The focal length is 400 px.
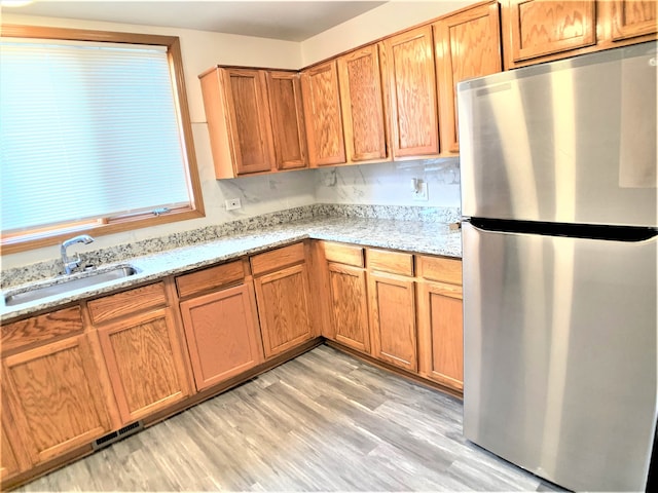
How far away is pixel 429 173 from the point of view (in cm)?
264

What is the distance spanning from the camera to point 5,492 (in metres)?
1.90

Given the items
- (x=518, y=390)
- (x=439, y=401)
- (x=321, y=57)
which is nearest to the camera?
(x=518, y=390)

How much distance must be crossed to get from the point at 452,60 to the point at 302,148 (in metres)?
1.32

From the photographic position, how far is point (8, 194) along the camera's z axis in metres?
2.24

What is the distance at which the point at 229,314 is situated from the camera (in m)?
2.47

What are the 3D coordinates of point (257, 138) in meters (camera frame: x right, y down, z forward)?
(-0.50, -0.76, 2.81)

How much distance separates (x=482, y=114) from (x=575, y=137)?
13.5 inches

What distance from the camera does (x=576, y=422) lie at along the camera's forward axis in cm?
150

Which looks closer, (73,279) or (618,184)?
(618,184)

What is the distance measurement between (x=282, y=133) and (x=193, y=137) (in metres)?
0.62

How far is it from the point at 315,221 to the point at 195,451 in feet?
6.07

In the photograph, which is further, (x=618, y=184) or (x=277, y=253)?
(x=277, y=253)

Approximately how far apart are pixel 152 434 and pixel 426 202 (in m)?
2.18

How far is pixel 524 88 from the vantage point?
1.40 metres

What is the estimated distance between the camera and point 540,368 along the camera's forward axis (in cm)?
155

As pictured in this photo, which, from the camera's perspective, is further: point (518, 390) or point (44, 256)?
point (44, 256)

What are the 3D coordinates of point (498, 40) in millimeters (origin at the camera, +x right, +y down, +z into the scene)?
(779, -950, 1836)

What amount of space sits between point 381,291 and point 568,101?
141 cm

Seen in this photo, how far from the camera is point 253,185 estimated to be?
3.15 metres

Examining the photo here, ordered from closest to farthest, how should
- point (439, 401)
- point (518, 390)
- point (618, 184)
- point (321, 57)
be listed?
point (618, 184), point (518, 390), point (439, 401), point (321, 57)

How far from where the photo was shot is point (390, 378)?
2.51 metres

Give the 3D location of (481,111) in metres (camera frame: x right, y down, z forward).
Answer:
(0.59, -0.52, 1.54)
